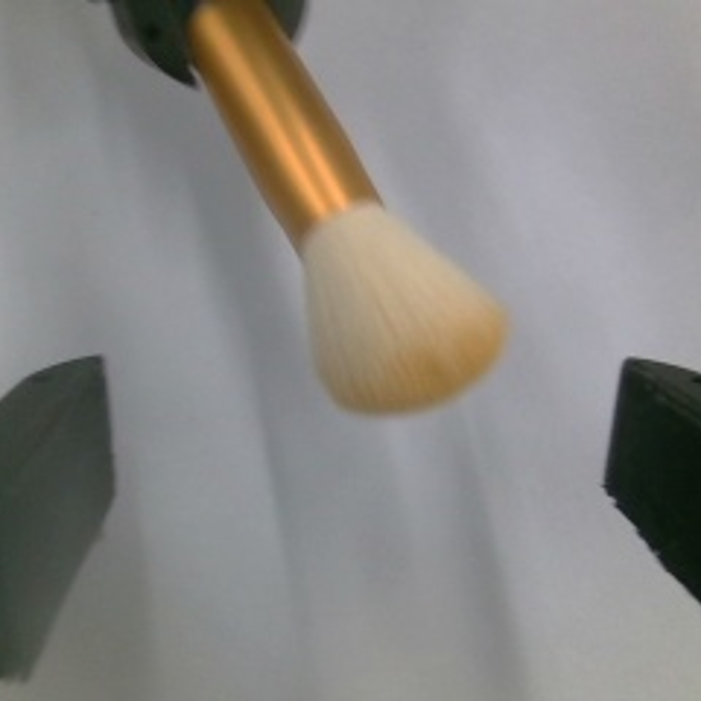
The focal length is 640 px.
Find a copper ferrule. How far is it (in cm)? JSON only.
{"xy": [293, 144], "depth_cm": 10.2}
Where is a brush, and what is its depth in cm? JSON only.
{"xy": [410, 325], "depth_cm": 8.8}
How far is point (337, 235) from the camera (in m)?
0.096
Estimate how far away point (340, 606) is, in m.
0.151
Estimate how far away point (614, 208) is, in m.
0.167
